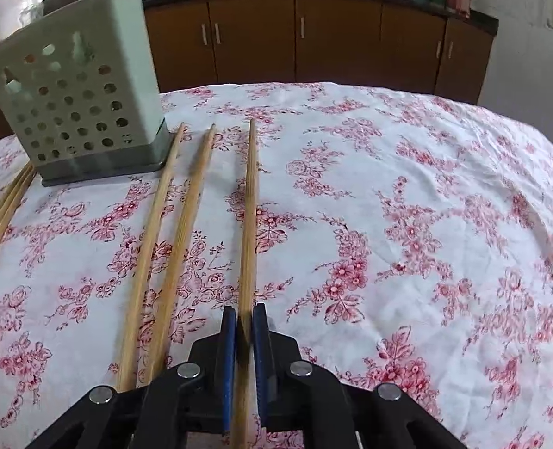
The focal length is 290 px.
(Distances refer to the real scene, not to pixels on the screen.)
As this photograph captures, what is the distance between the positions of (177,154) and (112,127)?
0.061 meters

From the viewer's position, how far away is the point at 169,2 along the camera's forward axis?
0.916 metres

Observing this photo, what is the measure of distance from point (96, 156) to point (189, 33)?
121.5cm

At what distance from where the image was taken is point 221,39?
109.8 centimetres

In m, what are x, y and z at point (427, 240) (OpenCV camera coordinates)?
(0.097, 0.008, 0.164)

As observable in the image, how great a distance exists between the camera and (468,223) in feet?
0.575

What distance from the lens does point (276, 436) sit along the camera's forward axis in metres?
0.092

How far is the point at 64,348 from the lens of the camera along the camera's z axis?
10.9cm

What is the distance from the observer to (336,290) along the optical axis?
14.0 centimetres

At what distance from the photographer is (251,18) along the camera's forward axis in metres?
1.037

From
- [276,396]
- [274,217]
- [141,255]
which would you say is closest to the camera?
[276,396]

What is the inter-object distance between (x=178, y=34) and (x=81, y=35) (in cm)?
123.9

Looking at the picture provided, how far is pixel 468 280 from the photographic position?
14.3 cm

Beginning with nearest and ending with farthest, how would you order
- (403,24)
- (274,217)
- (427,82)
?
(274,217) < (403,24) < (427,82)

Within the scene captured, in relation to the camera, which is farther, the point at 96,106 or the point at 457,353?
the point at 96,106

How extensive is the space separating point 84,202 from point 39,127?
77 millimetres

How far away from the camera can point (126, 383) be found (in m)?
0.101

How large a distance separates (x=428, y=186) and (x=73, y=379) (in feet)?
0.870

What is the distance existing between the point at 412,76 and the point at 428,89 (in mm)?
136

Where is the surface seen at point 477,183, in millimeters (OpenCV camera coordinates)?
(184, -40, 211)

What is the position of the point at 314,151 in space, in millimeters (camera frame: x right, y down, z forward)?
(31, -58, 224)

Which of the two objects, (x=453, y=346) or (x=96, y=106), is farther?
(x=96, y=106)

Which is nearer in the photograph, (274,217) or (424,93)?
(274,217)
